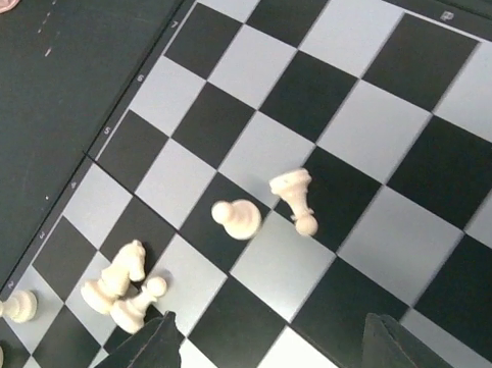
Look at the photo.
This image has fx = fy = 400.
**Fingertips: closer than 4.5 centimeters to the board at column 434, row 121? Format: JSON**
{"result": false}

**Which way should the end effector shift to line up with the pawn at column 239, row 217, left or right? Format: JSON**
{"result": "left"}

**Robot, how far forward along the approach axis is the pawn at column 239, row 217 from your fingertips (centimeters)? No need to be exact. Format: JSON**
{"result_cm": 6}

